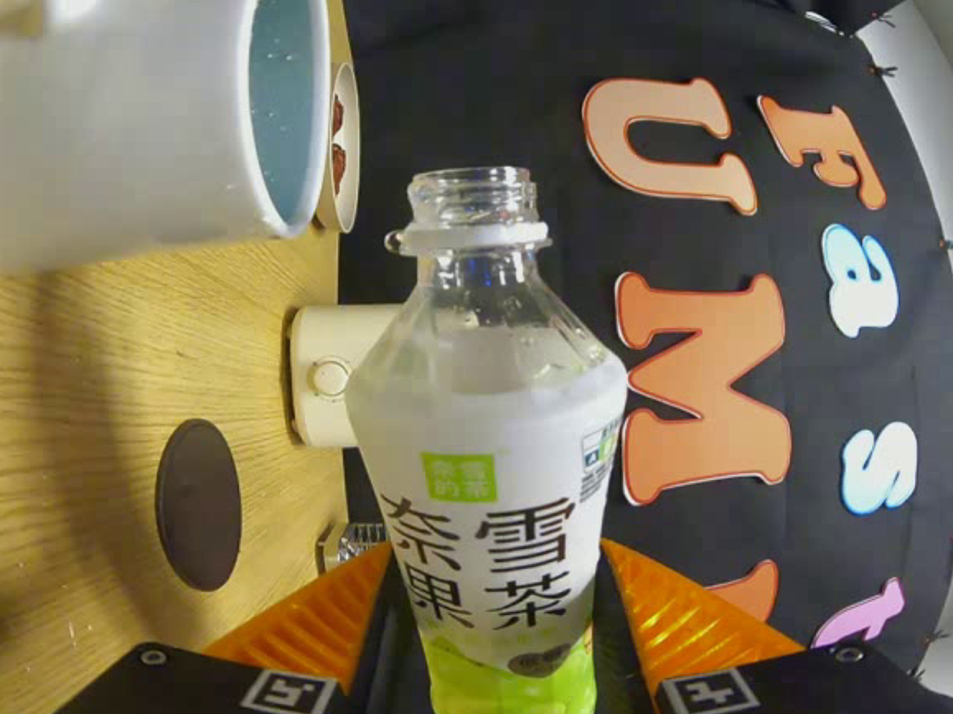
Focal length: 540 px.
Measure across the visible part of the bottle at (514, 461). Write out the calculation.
Real span ≈ 4.7 cm
Opposite edges: (359, 445), (609, 471)
Span in the image = sqrt((609 - 359)^2 + (471 - 445)^2) = 251 px
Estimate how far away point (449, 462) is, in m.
0.09
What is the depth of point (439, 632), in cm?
10.9
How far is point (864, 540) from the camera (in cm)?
66.0
